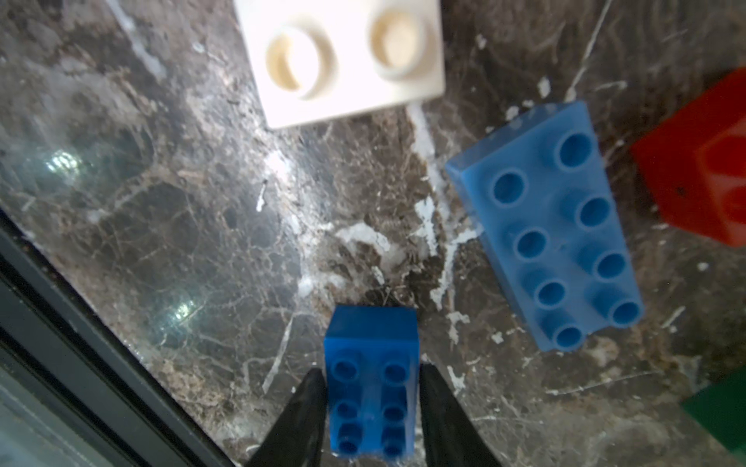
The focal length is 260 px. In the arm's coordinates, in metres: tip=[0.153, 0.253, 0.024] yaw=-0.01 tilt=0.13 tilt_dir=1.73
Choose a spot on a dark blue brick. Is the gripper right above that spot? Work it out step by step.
Dark blue brick: pixel (372, 388)
Going straight down, the gripper lands at: (373, 382)
Gap right in the picture ≈ -0.001 m
Gap up in the picture ≈ 0.004 m
Picture right, in the arm's axes = (cos(yaw), sin(yaw)) = (cos(-0.01), sin(-0.01)) = (1.000, -0.010)
Picture up, in the arm's axes = (-sin(yaw), cos(yaw)) = (0.010, 1.000)
Move = gap right · picture right + gap up · picture up = -0.001 · (1.000, -0.010) + 0.004 · (0.010, 1.000) = (-0.001, 0.004) m
Goal = tip + move = (0.153, 0.253) + (-0.001, 0.004) = (0.152, 0.257) m
Distance to move = √((-0.001)² + 0.004²) = 0.004 m
Lined up (within 0.02 m)? 0.004 < 0.02, so yes
